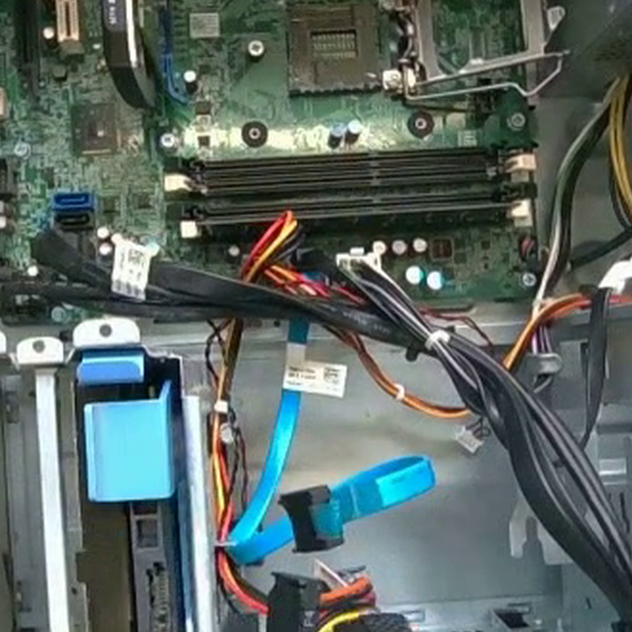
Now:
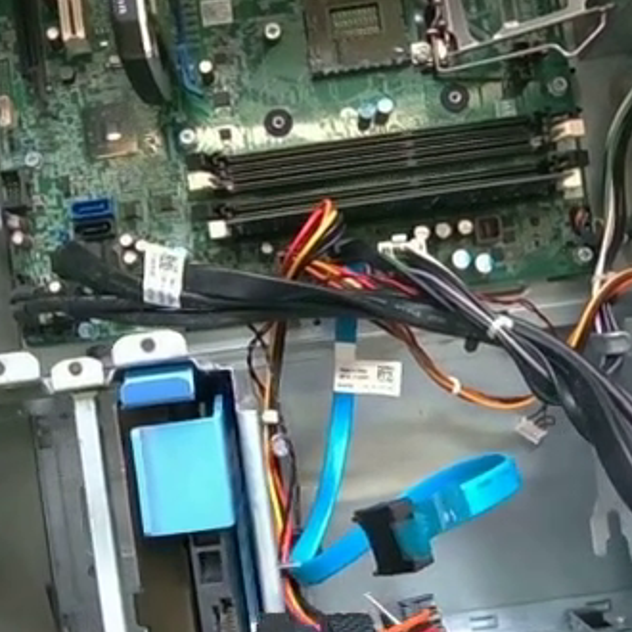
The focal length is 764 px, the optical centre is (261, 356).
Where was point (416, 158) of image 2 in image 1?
[380, 177]
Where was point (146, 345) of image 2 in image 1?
[104, 330]
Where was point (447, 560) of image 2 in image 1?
[376, 551]
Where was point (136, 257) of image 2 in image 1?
[110, 250]
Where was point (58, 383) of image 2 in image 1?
[22, 358]
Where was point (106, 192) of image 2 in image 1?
[87, 186]
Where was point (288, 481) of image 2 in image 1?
[232, 467]
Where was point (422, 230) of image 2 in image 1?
[379, 245]
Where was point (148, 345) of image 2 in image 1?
[106, 330]
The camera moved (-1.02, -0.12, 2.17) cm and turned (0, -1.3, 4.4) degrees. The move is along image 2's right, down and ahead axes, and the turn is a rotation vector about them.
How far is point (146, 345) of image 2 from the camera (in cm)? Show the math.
Match in image 1: (104, 330)
Lens distortion: small
Corrected for the turn = (104, 330) rotated by (0, 1.3, -4.4) degrees = (120, 342)
Shift in x = 120 − 146 = -26 px
Pixels from centre = 120 − 261 = -141 px
Depth = (focal length × move right − pixels from centre × move ahead) ÷ shift = (764 × (-1.02) − (-141) × 2.17) ÷ (-26) = (-779.28 − (-305.97)) ÷ (-26) = -473.31 ÷ (-26) = 18.2 cm
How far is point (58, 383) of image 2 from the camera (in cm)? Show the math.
Match in image 1: (22, 358)
Lens distortion: small
Corrected for the turn = (22, 358) rotated by (0, 1.3, -4.4) degrees = (42, 376)
Shift in x = 42 − 58 = -16 px
Pixels from centre = 42 − 261 = -219 px
Depth = (focal length × move right − pixels from centre × move ahead) ÷ shift = (764 × (-1.02) − (-219) × 2.17) ÷ (-16) = (-779.28 − (-475.23)) ÷ (-16) = -304.05 ÷ (-16) = 19.0 cm
